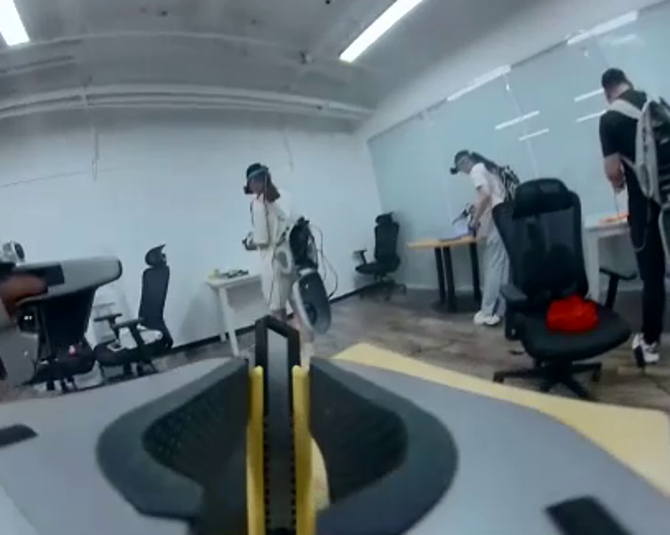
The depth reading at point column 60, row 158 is 142 cm.
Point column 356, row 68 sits 310 cm from the camera.
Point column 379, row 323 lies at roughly 265 cm from the camera.
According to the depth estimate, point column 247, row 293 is 279 cm from the camera.
